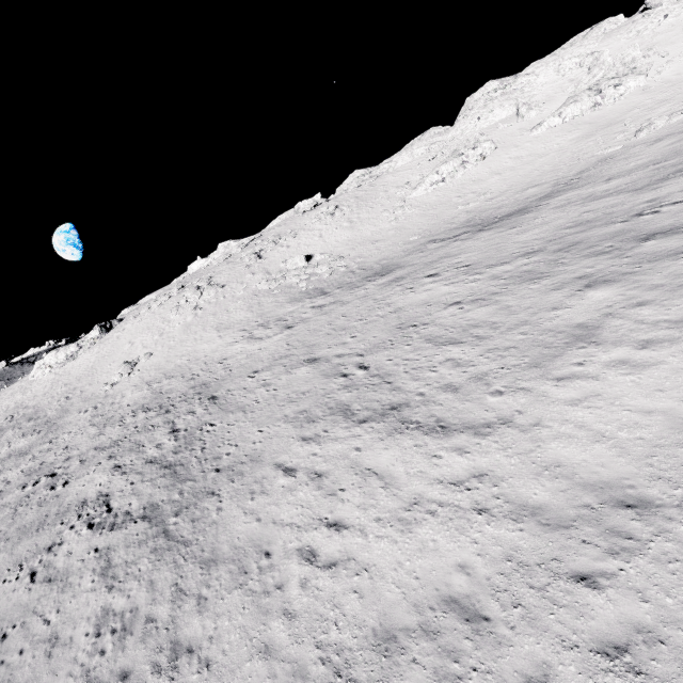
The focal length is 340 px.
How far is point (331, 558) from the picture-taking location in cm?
895

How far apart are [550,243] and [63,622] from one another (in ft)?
84.6

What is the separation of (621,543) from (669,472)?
6.74 ft

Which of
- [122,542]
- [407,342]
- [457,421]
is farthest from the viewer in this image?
[407,342]

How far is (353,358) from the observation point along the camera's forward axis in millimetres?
17672

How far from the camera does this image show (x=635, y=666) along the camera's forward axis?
5.32 meters

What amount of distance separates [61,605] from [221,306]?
99.9 feet

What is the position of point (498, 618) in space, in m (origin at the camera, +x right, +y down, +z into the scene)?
(3.01, 5.29, 6.52)

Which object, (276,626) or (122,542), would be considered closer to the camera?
(276,626)

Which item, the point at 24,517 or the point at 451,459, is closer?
the point at 451,459

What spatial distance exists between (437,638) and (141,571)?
9397 mm

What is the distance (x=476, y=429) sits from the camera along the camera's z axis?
10672 mm

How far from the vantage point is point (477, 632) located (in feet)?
21.2

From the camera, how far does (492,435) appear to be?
403 inches

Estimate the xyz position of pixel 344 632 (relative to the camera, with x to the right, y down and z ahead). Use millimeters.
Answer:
(58, 6310, 7410)

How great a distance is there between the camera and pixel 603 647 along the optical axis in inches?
222

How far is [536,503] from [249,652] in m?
7.45

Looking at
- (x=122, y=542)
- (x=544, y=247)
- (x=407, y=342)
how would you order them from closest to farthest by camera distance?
(x=122, y=542) < (x=407, y=342) < (x=544, y=247)

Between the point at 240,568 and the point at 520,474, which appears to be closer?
the point at 520,474

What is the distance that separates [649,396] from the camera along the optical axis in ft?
29.7

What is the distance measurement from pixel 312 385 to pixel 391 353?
4.19 metres

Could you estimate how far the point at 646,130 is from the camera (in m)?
30.0

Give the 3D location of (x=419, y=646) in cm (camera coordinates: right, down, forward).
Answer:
(153, 594, 666)
